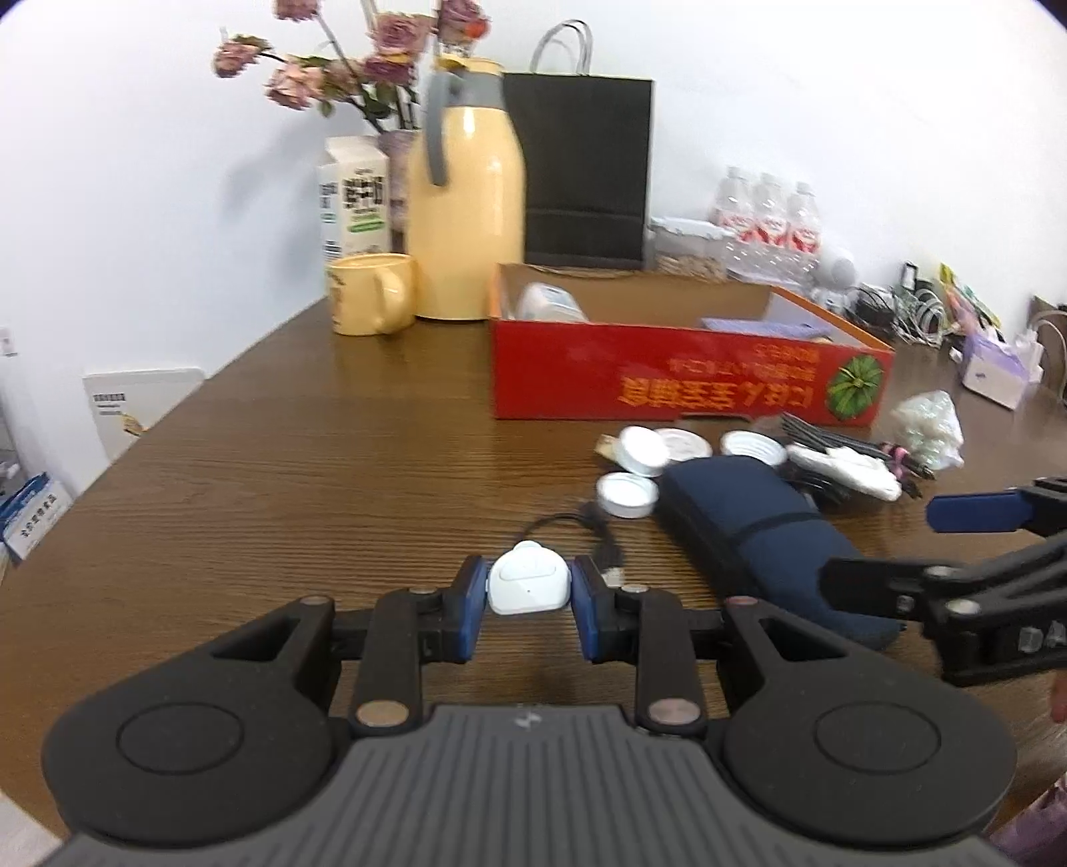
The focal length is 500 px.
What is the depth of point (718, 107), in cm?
62.5
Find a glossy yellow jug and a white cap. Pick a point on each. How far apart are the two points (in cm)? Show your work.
Glossy yellow jug: pixel (465, 164), depth: about 47.0 cm
White cap: pixel (624, 495), depth: about 25.4 cm
Offset across the image: about 34.7 cm
Depth offset = 47.0 - 25.4 = 21.6 cm
Total distance = sqrt(offset across the image^2 + depth offset^2) = sqrt(34.7^2 + 21.6^2) = 40.9 cm
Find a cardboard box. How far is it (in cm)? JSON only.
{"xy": [642, 359], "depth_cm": 32.2}
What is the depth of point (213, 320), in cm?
80.6
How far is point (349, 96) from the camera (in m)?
0.512
